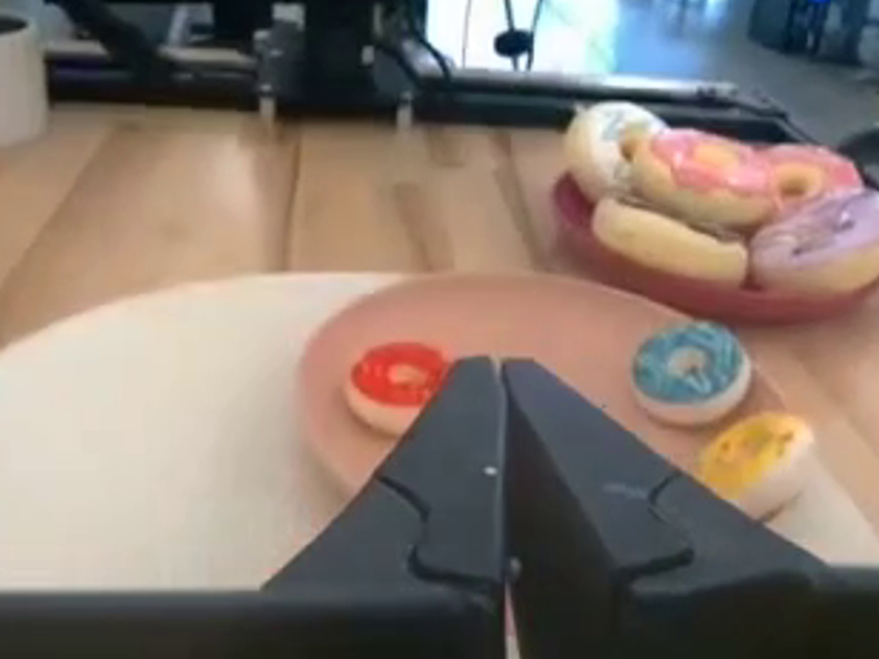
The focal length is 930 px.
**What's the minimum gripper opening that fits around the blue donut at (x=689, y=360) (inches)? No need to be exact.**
2 inches.

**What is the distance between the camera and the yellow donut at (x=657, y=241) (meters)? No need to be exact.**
0.47 meters.

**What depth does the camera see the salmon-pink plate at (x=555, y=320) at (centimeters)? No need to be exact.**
44 centimeters.

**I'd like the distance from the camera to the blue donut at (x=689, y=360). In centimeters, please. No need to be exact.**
38 centimeters.

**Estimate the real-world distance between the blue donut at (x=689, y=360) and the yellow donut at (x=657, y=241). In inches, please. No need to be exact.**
4 inches.

